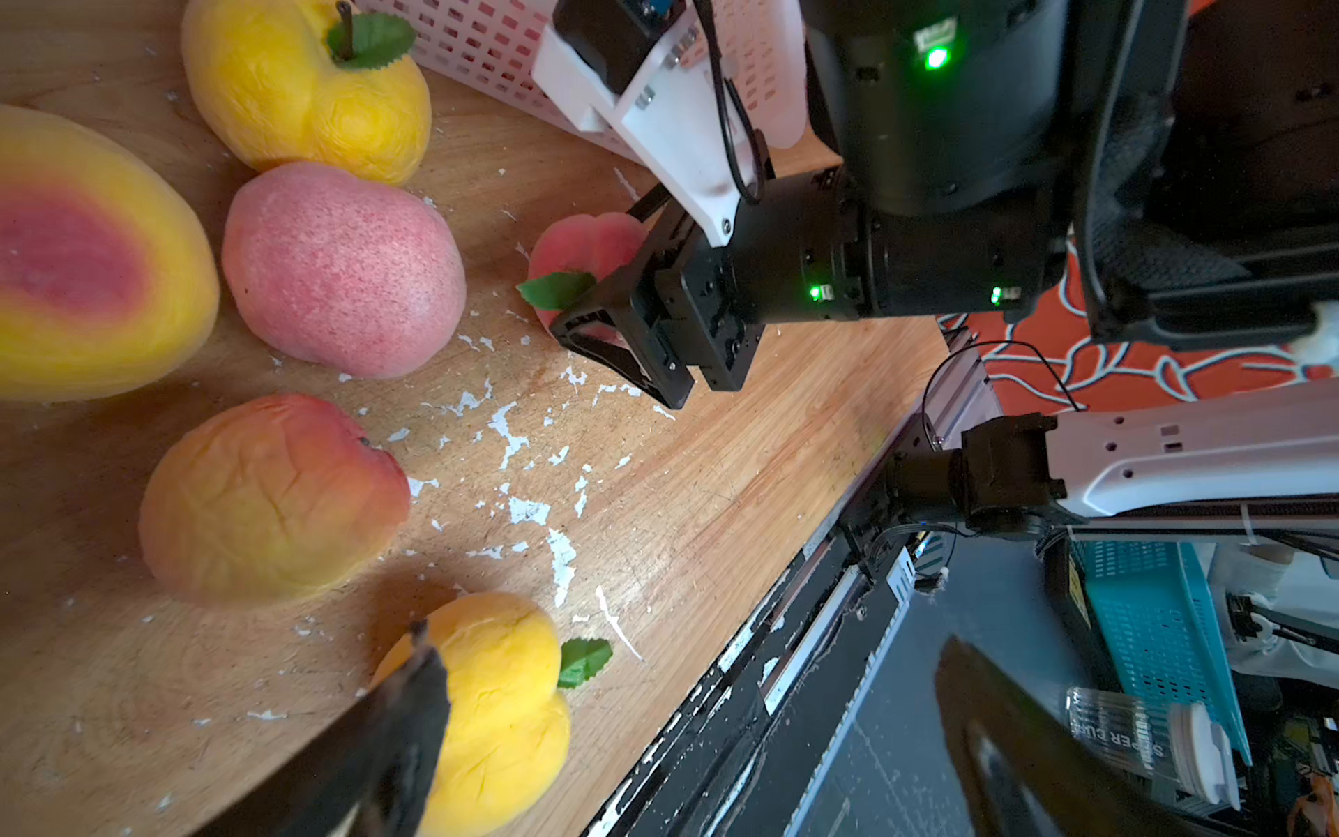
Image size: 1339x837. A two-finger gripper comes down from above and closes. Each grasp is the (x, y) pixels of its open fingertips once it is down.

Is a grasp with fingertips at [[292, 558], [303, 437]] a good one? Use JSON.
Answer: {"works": false, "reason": "too_narrow"}

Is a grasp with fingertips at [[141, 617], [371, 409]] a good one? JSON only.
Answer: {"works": true}

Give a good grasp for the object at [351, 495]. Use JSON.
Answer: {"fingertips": [[179, 640], [369, 398]]}

